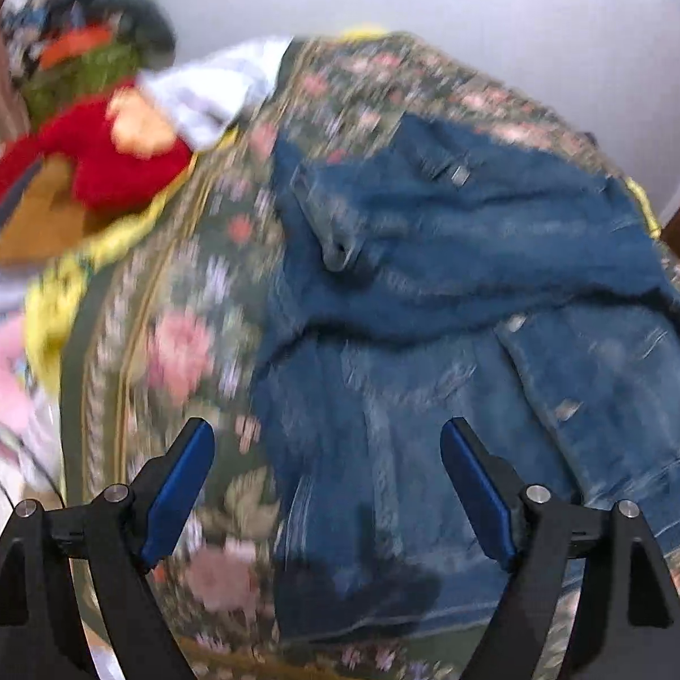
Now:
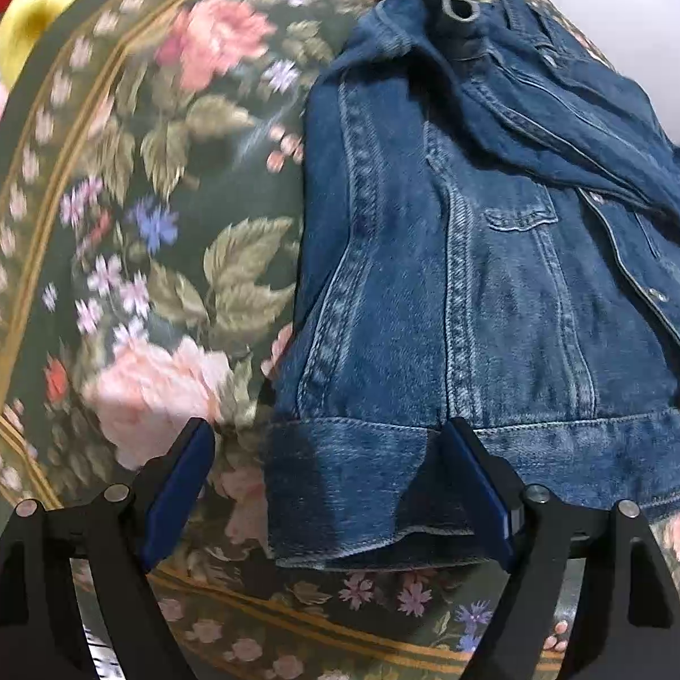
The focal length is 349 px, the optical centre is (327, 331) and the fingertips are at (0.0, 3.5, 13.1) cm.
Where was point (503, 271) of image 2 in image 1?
[414, 453]
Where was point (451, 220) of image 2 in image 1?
[370, 430]
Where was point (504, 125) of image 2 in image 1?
[415, 304]
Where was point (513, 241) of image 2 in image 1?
[427, 420]
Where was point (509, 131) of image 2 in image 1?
[421, 306]
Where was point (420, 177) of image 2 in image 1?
[342, 406]
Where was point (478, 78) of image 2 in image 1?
[384, 269]
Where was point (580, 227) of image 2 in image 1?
[496, 368]
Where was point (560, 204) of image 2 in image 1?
[478, 351]
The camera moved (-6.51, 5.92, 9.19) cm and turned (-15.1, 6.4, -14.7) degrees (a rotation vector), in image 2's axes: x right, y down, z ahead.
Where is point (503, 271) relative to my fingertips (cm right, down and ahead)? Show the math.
Same point in image 1: (414, 453)
Lens distortion: too large to triangulate
Estimated depth ≈ 14.1 cm
Right of the camera ≈ 7.9 cm
Down from the camera ≈ -2.7 cm
Offset = (right, down, depth) - fingertips = (7.9, -2.7, 14.1) - (0.0, 3.5, 13.1) = (7.9, -6.2, 1.0) cm
Between the fingers? no
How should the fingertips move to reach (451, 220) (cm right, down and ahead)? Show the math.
Same point in image 1: (370, 430)
Lens distortion: too large to triangulate
Estimated depth ≈ 14.7 cm
Right of the camera ≈ 5.7 cm
Down from the camera ≈ -5.1 cm
Offset = (right, down, depth) - fingertips = (5.7, -5.1, 14.7) - (0.0, 3.5, 13.1) = (5.7, -8.6, 1.6) cm
Between the fingers? no
